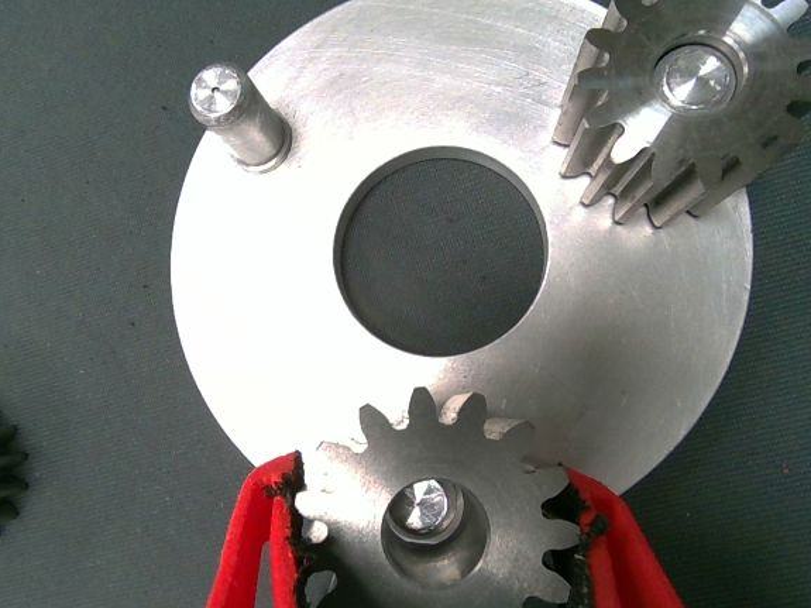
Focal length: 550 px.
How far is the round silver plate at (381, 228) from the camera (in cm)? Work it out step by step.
Real size ≈ 12.9 cm
Edge pixels: (178, 214), (750, 256)
Size in the image = √((750 − 178)² + (256 − 214)²) = 574 px
Depth = focal length × real size / size in the image = 550 × 12.9 / 574 = 12.4 cm
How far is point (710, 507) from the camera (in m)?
0.119
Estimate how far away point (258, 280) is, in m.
0.131
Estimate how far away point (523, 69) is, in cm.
12.3
